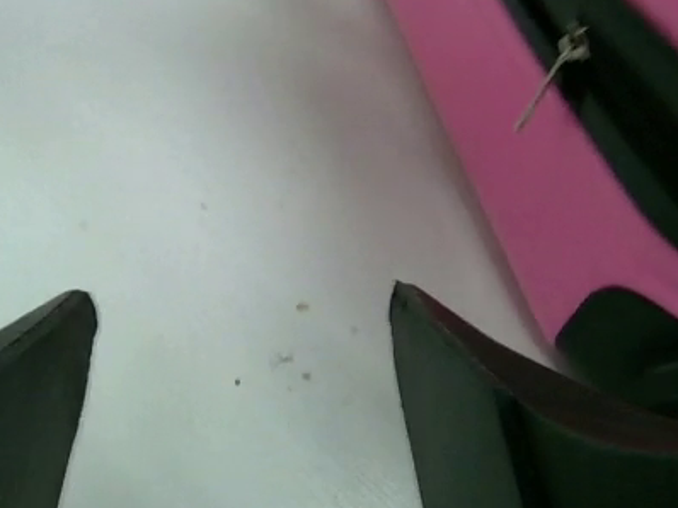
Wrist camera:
the spot at pixel x=377, y=317 observed depth	29.4 cm
estimated 3D distance, the spot at pixel x=377, y=317 to the spot at pixel x=145, y=350	9.8 cm
depth of the spot at pixel x=278, y=34	41.0 cm
point-to-point distance the spot at pixel x=278, y=34–the spot at pixel x=91, y=121	13.6 cm
camera distance the spot at pixel x=91, y=121 minus the spot at pixel x=450, y=484	22.9 cm
the spot at pixel x=511, y=222 distance from the spot at pixel x=450, y=484	20.0 cm
depth to the spot at pixel x=511, y=222	29.3 cm
the spot at pixel x=241, y=0 z distance from camera	42.8 cm
